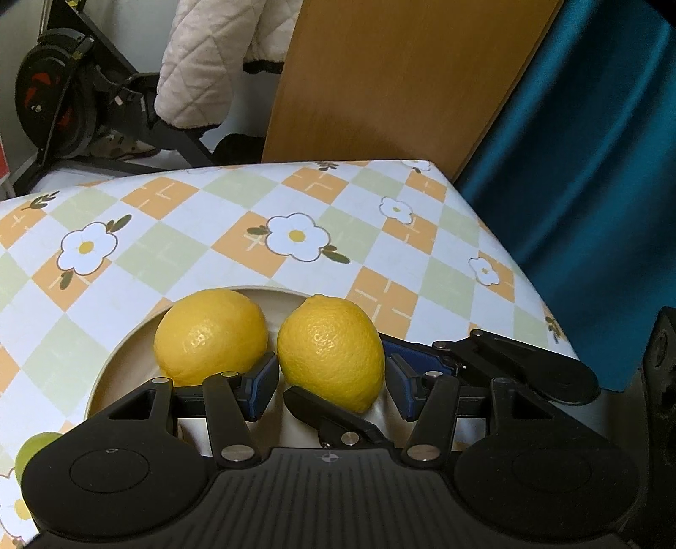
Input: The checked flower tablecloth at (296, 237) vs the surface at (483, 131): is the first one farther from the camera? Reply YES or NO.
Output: NO
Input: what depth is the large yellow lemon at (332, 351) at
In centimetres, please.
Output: 13.9 centimeters
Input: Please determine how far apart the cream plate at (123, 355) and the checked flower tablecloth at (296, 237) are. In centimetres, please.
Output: 16.9 centimeters
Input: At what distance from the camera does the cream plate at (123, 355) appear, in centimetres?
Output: 14.4 centimeters
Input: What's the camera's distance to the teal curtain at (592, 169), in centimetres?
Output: 31.0 centimeters
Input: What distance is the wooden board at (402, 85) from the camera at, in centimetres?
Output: 36.5 centimeters
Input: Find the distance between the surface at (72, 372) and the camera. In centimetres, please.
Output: 14.6 centimeters
